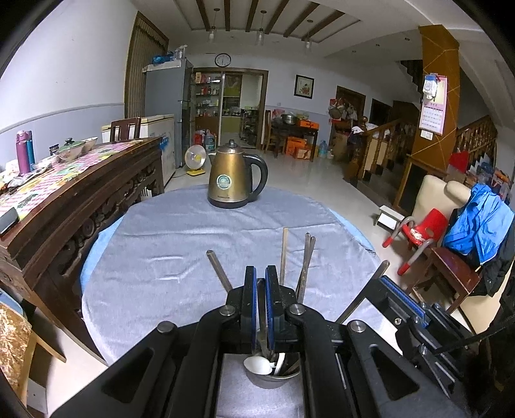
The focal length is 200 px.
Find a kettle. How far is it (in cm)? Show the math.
Location: (233, 180)
Edges: (216, 206), (249, 154)
Apparent size = sqrt((249 - 216)^2 + (206 - 154)^2) = 62 px
True size ≈ 22.0 cm
Distance from the camera = focal length * true size / apparent size = 200 * 22.0 / 62 = 71.0 cm
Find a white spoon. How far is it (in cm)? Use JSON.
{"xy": [257, 365], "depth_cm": 17.6}
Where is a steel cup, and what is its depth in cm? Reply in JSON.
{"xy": [274, 381], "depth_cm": 18.6}
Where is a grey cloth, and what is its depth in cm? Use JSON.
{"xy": [180, 244], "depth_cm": 50.3}
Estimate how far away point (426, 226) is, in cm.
128.9
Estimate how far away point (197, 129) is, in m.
4.198
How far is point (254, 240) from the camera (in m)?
0.552
